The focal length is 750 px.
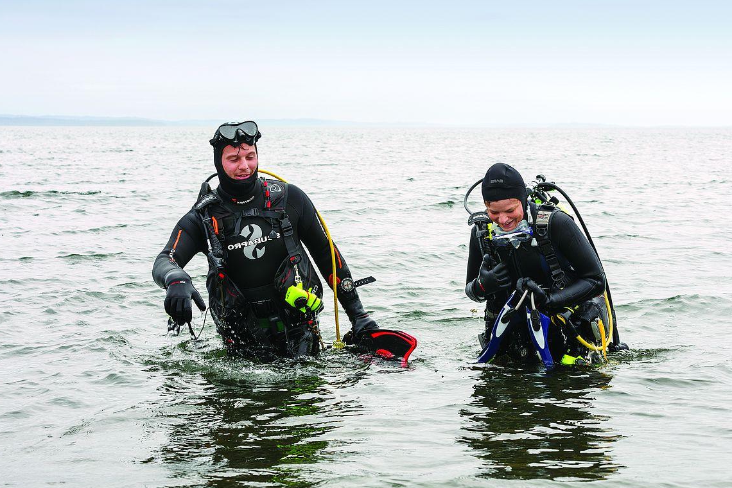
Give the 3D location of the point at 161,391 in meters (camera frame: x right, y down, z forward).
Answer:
(-1.68, 1.21, 6.19)

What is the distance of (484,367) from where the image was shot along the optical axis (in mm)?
6714

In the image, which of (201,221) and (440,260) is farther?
(440,260)

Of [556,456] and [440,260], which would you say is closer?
[556,456]

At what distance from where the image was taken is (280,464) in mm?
4427

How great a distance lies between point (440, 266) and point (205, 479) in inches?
354

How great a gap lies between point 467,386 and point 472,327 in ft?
9.05

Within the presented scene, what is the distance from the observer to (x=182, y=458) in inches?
180

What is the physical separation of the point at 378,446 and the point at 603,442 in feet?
4.64

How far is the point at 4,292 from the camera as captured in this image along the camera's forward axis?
10249 millimetres

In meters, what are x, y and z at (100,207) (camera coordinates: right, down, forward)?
(-7.50, -1.04, 21.30)

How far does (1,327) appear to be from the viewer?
845cm

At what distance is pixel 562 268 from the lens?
6.04 metres

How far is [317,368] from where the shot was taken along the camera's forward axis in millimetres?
6592

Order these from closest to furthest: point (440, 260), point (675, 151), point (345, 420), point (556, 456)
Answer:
point (556, 456)
point (345, 420)
point (440, 260)
point (675, 151)

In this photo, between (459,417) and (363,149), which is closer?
(459,417)

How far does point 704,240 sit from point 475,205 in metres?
8.08

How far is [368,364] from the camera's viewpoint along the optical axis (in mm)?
6759

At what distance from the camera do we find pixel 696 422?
522 centimetres

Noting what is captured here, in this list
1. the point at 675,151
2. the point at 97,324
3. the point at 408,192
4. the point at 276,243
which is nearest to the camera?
the point at 276,243

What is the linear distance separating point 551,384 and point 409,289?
17.2 ft

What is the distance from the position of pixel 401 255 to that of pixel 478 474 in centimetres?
971

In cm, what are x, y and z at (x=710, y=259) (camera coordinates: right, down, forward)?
(590, 26, 1290)
